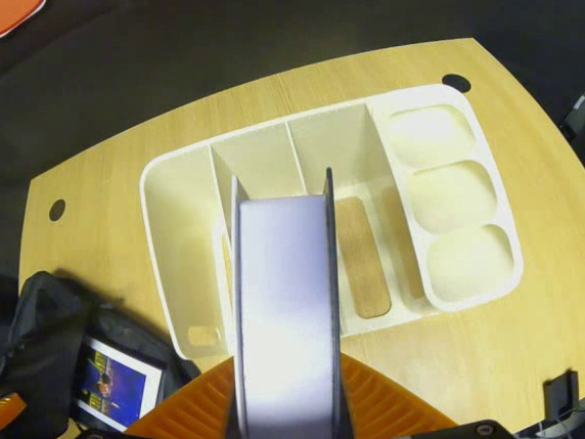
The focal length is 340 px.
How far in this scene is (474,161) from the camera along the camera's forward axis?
276 mm

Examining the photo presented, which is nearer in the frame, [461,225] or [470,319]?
[461,225]

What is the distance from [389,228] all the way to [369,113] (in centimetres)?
18.6

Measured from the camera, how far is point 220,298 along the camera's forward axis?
1.442ft

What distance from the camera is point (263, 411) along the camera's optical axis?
0.10 m

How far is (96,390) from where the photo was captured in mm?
387

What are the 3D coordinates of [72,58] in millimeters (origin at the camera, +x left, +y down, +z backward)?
(330, -282, -357)

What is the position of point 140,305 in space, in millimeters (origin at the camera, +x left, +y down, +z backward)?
(241, 154, -465)

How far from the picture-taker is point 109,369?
0.39 m

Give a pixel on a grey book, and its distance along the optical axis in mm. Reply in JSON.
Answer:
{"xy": [286, 333], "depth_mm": 111}

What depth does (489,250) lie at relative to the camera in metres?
0.27

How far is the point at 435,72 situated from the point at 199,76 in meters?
0.43

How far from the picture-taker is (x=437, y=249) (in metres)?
0.27

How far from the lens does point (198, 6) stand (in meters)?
0.34

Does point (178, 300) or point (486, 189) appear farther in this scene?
point (178, 300)

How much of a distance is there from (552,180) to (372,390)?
508mm

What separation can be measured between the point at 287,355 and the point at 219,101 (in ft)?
1.94

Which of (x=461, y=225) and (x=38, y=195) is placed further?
(x=38, y=195)

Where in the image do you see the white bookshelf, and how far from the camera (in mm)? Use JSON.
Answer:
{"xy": [194, 259], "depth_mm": 412}
